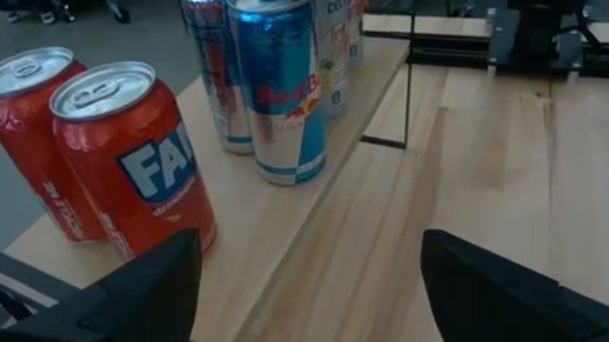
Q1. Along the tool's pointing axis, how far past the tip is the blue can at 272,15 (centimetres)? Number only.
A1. 16

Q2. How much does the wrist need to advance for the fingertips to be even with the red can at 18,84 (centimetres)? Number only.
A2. 15

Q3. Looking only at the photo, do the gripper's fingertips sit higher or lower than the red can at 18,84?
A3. lower

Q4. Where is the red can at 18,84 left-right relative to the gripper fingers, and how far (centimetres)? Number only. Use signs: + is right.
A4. -15

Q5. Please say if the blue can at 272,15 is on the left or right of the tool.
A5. left

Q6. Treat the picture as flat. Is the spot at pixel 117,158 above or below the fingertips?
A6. above

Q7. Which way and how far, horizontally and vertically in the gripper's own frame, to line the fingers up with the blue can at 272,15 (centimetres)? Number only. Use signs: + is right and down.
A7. [-2, -6]

